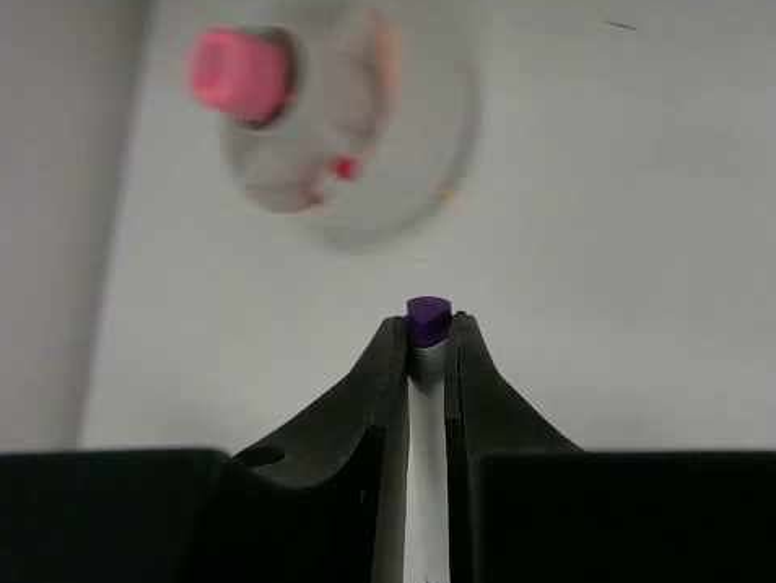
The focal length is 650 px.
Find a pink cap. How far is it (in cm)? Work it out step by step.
Pixel: (238, 75)
Edge pixels: (191, 58), (290, 91)
Span in pixels = sqrt((290 - 191)^2 + (91 - 58)^2) = 104 px
True span ≈ 5.2 cm
Depth = focal length * true span / span in pixels = 650 * 5.2 / 104 = 32.5 cm
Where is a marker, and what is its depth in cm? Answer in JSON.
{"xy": [430, 316], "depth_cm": 13.2}
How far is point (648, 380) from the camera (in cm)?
34.3
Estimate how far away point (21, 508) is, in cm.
3.2
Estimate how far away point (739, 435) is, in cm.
31.5
